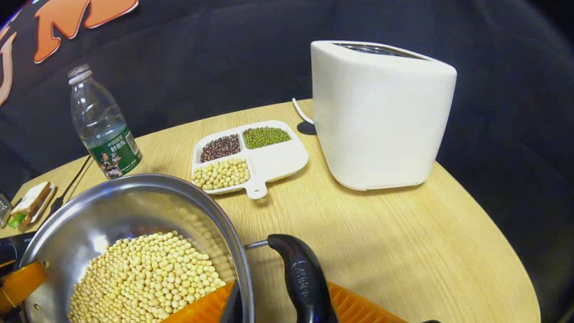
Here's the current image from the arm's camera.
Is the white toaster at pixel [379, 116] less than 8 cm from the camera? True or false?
false
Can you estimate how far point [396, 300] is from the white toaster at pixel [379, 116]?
17.1 cm
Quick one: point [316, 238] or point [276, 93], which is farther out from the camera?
point [276, 93]
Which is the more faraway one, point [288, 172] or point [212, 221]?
point [288, 172]
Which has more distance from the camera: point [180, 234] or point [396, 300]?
point [180, 234]
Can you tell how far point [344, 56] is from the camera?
16.8 cm
